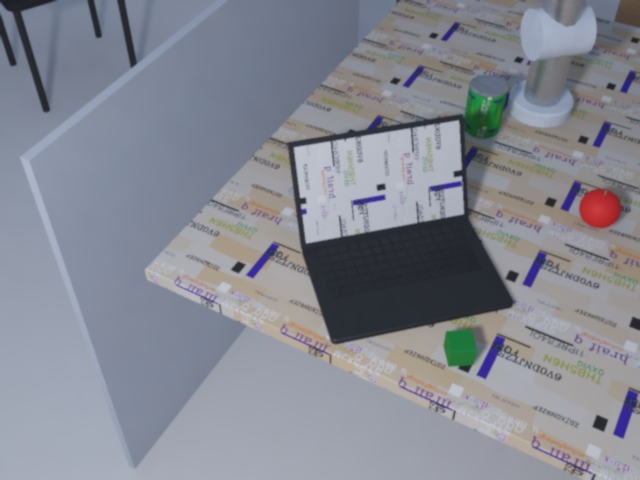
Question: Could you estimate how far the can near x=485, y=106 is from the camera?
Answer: 156 cm.

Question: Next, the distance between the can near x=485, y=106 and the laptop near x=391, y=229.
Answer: 34 cm.

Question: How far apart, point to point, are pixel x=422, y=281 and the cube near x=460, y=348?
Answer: 17 cm.

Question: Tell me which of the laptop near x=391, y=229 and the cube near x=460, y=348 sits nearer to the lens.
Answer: The cube.

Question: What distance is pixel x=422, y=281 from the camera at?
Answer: 134 cm.

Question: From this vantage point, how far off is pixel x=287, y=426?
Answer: 215 cm.

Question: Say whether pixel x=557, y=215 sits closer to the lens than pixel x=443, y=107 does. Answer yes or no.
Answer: Yes.

